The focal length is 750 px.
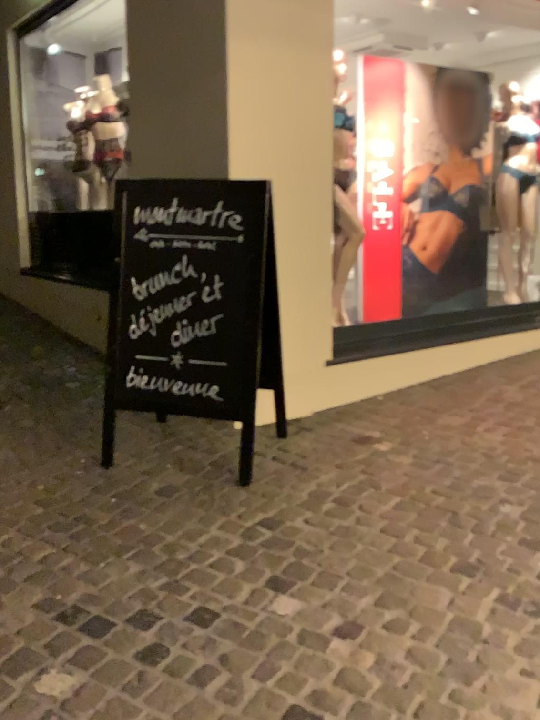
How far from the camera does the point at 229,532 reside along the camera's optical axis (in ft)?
8.85

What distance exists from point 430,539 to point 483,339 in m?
2.54

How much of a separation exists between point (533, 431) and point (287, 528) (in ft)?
5.11

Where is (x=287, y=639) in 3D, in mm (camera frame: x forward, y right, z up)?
(2085, 47, -762)

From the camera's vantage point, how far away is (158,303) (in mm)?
3166

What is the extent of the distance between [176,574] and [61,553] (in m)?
0.42

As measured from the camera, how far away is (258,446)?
3552mm

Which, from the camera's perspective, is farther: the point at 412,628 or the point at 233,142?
the point at 233,142

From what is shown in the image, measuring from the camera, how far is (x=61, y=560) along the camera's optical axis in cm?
250

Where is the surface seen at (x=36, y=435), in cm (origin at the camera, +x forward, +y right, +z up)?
(361, -112, -36)

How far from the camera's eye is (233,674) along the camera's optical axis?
1.95 metres

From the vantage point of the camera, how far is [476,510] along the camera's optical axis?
284 cm

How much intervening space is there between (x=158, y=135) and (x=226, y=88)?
23.8 inches

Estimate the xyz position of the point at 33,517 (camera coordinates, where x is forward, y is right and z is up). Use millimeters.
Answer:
(2800, -878, -584)

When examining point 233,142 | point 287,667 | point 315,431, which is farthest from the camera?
point 315,431

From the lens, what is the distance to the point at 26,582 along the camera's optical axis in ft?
7.78

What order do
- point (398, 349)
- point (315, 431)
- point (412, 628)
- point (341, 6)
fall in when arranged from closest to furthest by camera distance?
point (412, 628)
point (315, 431)
point (398, 349)
point (341, 6)

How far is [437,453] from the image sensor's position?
3.43 meters

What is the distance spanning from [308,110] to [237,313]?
132 centimetres

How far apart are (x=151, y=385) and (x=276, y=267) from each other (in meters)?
0.95

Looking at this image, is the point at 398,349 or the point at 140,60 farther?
the point at 398,349

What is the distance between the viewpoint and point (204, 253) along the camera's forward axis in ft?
10.1
